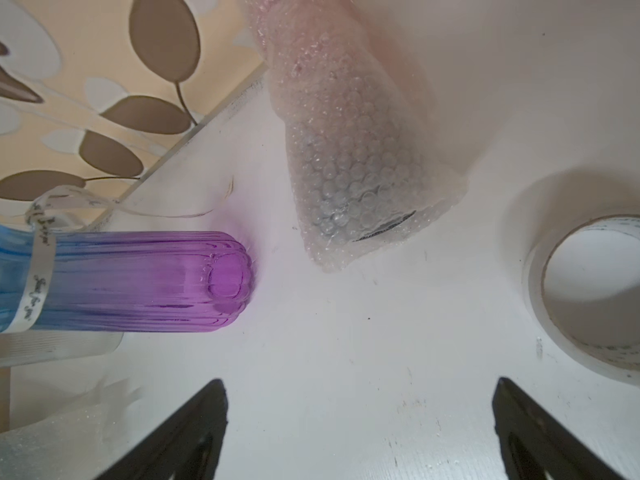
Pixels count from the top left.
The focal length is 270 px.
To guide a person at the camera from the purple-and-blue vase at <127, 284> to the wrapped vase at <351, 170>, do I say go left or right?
right
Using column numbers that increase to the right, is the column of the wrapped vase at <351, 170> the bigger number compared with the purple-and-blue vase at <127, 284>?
yes
